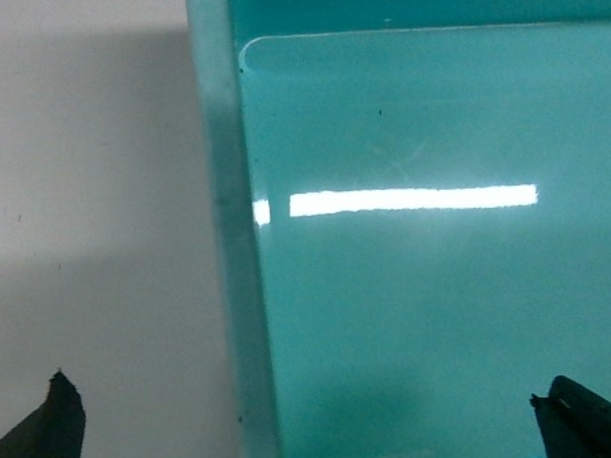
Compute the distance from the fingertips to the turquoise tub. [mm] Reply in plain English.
Close to 105 mm.
